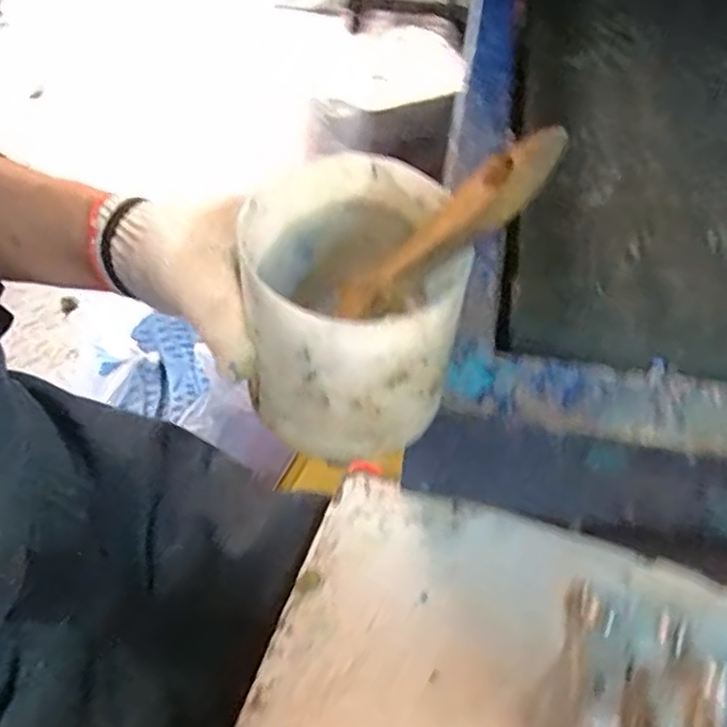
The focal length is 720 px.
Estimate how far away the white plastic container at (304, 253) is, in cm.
29.8
